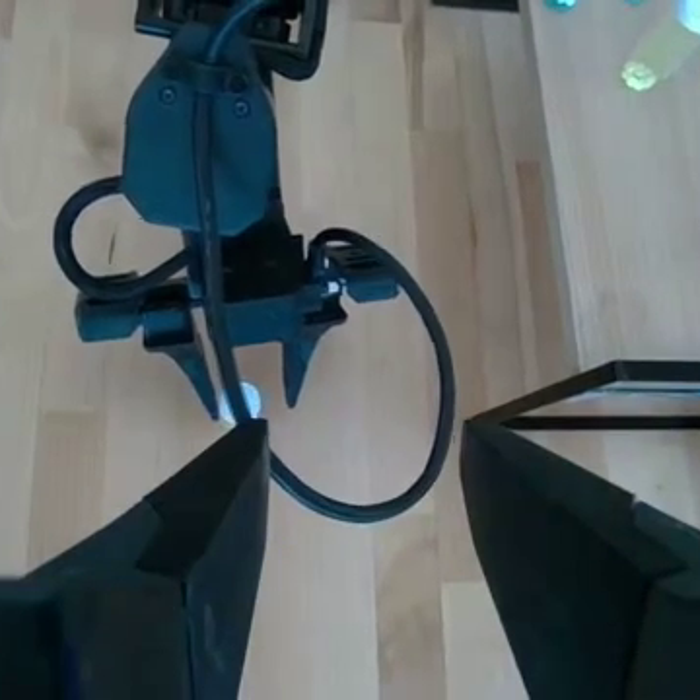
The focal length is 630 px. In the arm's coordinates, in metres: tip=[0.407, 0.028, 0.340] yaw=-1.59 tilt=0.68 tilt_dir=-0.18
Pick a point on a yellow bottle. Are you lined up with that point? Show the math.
Yellow bottle: at (683, 28)
Spot straight below the gripper: (245, 524)
Gap right in the picture ~ 0.225 m
Gap up in the picture ~ 0.259 m
Picture right, in the arm's axes = (cos(yaw), sin(yaw)) = (cos(-1.59), sin(-1.59)) = (-0.019, -1.000)
Picture up, in the arm's axes = (-sin(yaw), cos(yaw)) = (1.000, -0.019)
Move = gap right * picture right + gap up * picture up = 0.225 * (-0.019, -1.000) + 0.259 * (1.000, -0.019) = (0.255, -0.230) m
Target = tip + move = (0.407, 0.028) + (0.255, -0.230) = (0.662, -0.202) m
Length of the move = sqrt(0.255**2 + (-0.230)**2) = 0.343 m
Lined up (within 0.02 m)? 0.343 >= 0.02, so no
